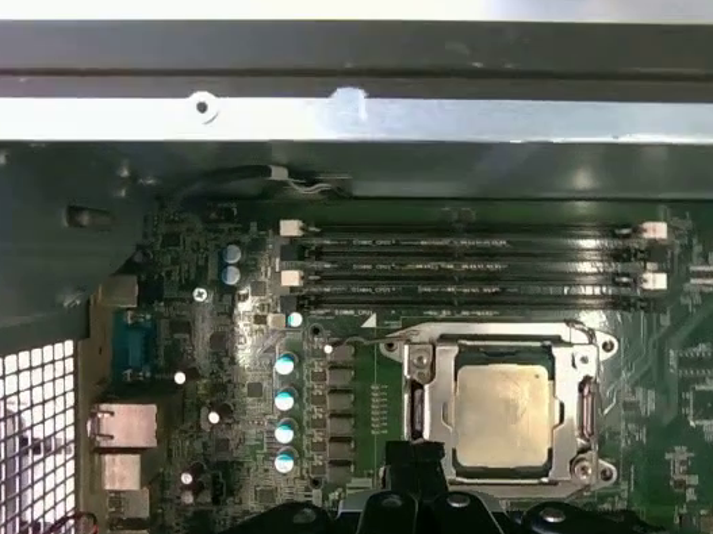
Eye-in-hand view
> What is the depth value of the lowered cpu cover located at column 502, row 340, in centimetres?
22.7 centimetres
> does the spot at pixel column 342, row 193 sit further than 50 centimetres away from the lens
No
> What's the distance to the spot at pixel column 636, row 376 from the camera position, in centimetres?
22.8 centimetres
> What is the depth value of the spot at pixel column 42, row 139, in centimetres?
8.6 centimetres
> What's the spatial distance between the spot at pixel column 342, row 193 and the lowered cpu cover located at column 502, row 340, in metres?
0.092 metres
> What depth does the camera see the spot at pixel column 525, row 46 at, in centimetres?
8.1 centimetres
